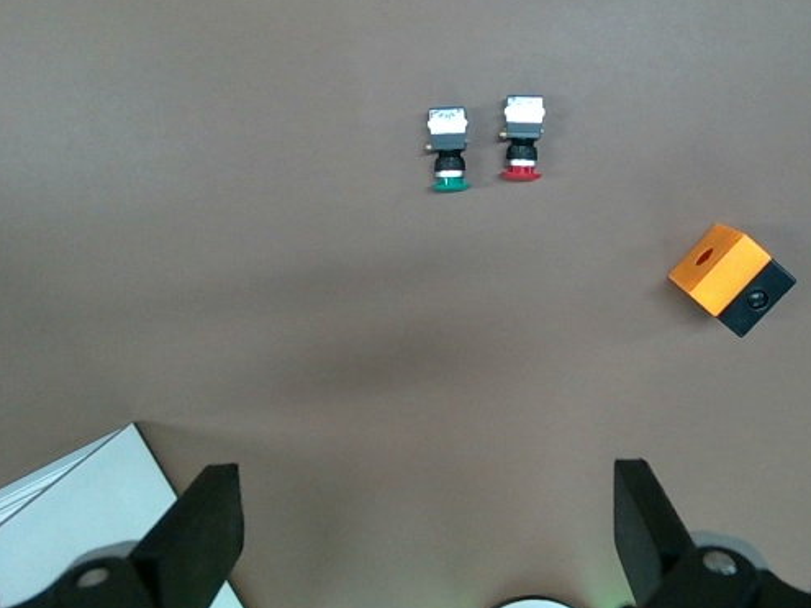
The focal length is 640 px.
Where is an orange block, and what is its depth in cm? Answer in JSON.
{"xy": [726, 259], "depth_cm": 55.8}
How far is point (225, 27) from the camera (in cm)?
61.4
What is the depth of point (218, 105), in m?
0.628
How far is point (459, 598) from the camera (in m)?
0.715
